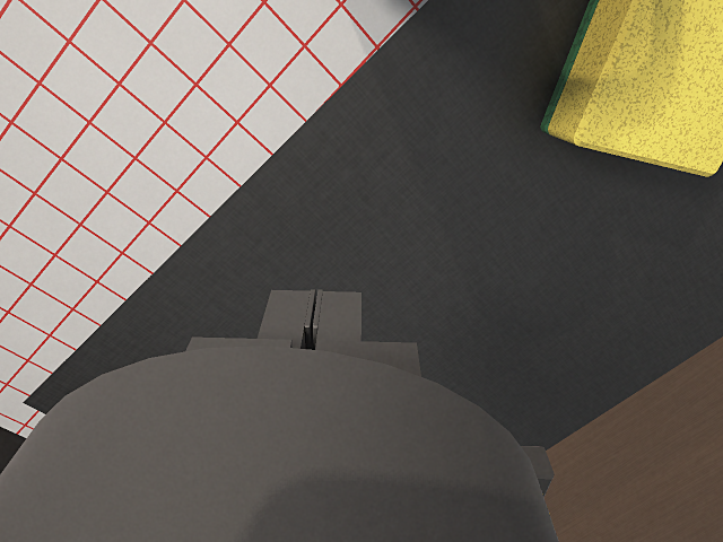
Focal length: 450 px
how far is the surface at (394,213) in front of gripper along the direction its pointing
10.6 cm.
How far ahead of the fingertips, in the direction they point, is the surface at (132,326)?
8.3 cm.
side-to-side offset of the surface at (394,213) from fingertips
Right: 2.7 cm.
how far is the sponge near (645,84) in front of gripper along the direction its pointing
9.3 cm.
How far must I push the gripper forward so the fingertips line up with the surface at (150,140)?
9.7 cm.
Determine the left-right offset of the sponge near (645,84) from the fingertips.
Right: 12.1 cm.
